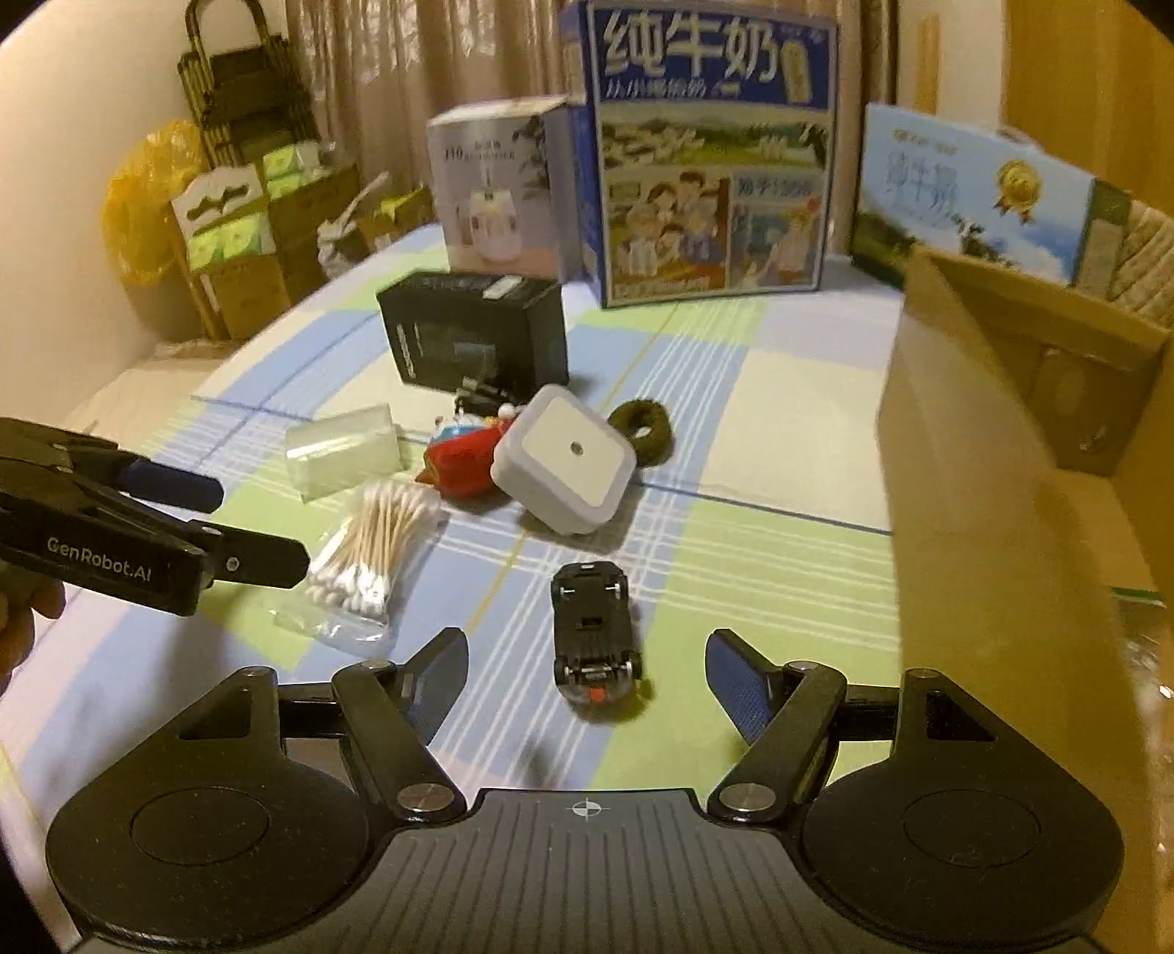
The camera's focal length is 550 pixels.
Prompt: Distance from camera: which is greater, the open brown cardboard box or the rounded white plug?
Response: rounded white plug

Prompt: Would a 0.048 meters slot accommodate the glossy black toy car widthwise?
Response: yes

